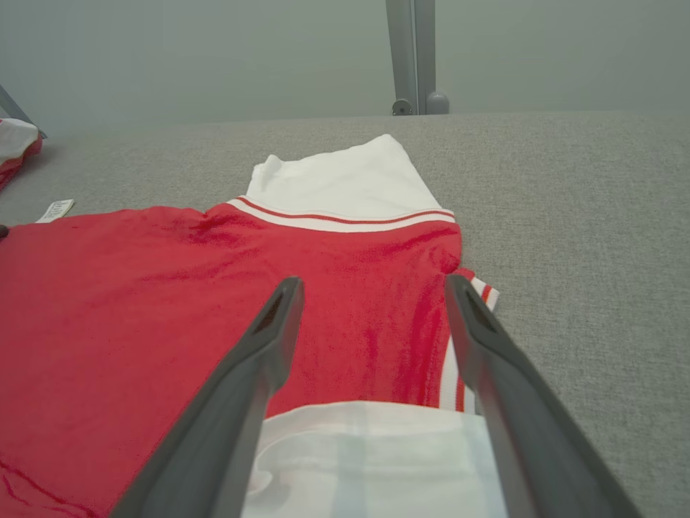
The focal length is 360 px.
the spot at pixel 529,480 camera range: 0.057 m.
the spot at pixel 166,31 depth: 0.607 m.
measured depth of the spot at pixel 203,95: 0.680 m.
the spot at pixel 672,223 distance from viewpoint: 0.193 m.
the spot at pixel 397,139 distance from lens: 0.302 m.
